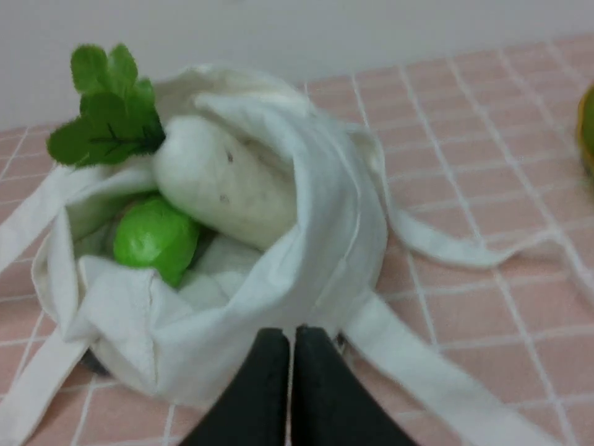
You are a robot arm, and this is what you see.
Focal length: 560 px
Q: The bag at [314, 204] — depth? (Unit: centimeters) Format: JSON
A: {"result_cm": 24.7}
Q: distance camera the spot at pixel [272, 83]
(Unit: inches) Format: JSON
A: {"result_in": 13.6}
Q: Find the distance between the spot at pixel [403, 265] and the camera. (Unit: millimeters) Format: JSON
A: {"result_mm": 356}
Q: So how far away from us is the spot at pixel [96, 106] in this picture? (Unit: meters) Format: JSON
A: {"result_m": 0.275}
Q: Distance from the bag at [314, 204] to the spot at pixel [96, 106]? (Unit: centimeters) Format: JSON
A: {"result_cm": 12.1}
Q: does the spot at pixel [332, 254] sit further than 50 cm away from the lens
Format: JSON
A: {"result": false}
